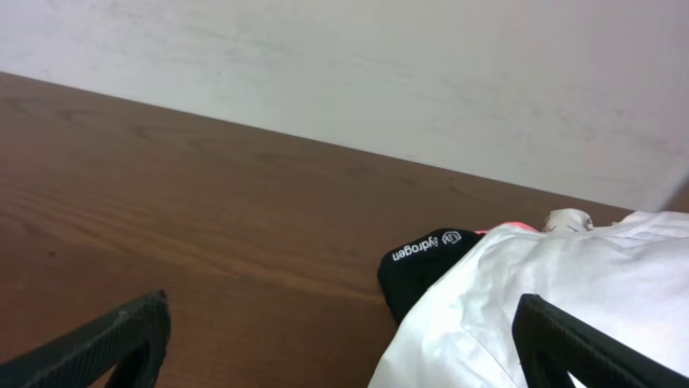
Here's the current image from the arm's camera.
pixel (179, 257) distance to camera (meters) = 0.326
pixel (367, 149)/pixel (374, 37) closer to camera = pixel (374, 37)
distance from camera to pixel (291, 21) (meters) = 0.533
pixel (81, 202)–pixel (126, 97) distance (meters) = 0.326
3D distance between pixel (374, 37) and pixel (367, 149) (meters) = 0.184
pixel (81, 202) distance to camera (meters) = 0.365
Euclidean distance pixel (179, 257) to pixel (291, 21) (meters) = 0.390
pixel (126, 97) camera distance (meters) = 0.615
